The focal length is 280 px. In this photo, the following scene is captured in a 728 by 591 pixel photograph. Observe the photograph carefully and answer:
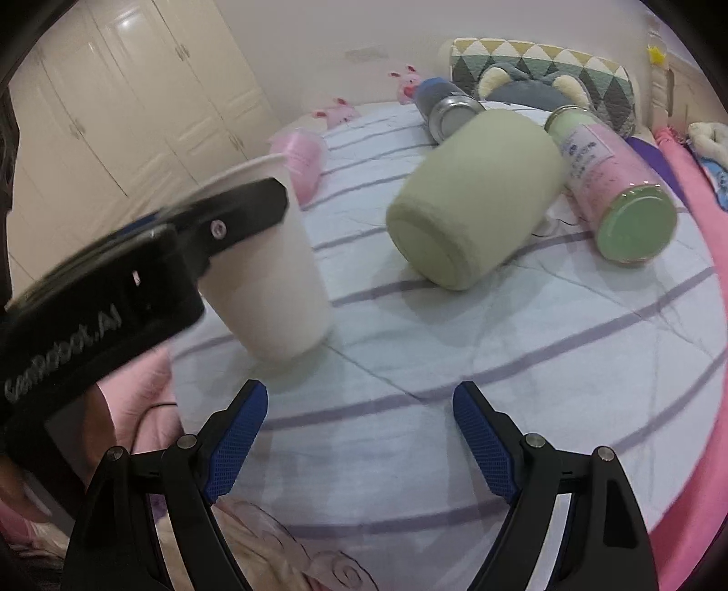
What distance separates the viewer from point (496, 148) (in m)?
0.111

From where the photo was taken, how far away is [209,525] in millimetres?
42

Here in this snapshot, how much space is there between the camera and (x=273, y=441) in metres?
0.132

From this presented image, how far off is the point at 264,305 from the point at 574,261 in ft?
0.566

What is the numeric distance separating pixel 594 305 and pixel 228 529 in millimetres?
237

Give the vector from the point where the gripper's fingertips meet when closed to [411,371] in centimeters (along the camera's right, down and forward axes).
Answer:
(2.4, -0.8, 0.4)

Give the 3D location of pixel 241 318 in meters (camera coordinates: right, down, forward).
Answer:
(-0.049, 0.003, 0.111)

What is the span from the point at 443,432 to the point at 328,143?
0.373 meters

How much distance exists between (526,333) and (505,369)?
0.90 inches

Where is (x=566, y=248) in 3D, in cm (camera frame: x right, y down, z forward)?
(13.1, -4.0, 13.8)

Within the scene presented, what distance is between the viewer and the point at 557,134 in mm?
144

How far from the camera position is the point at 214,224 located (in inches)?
2.68

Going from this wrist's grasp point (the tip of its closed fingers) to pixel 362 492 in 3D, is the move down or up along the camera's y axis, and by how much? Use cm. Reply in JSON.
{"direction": "down", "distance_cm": 4.3}

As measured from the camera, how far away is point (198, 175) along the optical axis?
144.6 cm

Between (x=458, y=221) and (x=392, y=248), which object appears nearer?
(x=458, y=221)

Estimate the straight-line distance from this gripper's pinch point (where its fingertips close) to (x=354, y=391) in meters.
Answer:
0.008

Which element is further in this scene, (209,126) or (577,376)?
(209,126)

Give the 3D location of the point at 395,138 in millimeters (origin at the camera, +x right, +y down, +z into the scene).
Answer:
(43, -206, 287)

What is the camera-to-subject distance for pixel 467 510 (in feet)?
0.283

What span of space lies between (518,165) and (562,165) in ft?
0.140

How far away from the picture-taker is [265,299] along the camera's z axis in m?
0.108

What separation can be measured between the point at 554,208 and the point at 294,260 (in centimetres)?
18.4

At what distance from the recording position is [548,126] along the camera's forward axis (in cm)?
15.6

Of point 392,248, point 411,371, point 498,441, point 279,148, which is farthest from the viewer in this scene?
point 279,148

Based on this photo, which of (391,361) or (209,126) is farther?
(209,126)

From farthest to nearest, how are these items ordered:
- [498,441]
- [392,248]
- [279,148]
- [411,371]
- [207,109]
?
[207,109] → [279,148] → [392,248] → [411,371] → [498,441]

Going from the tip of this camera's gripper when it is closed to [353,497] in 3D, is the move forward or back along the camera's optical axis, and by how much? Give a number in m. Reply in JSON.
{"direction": "back", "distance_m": 0.025}
